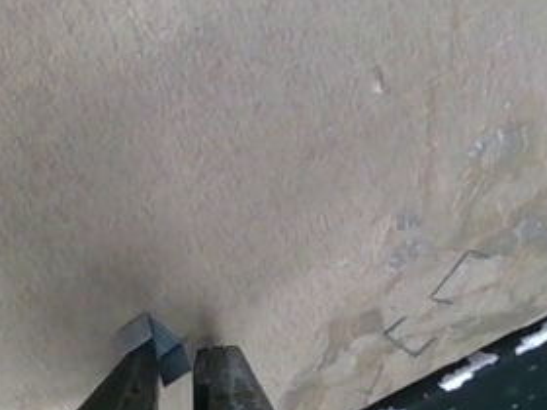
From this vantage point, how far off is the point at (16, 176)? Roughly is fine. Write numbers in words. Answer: twelve centimetres
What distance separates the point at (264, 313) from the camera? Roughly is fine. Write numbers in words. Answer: fifteen centimetres
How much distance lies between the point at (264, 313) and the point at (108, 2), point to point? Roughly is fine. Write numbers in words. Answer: seven centimetres
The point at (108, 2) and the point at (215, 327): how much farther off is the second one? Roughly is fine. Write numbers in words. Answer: four centimetres
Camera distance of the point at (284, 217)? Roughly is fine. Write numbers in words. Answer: fourteen centimetres
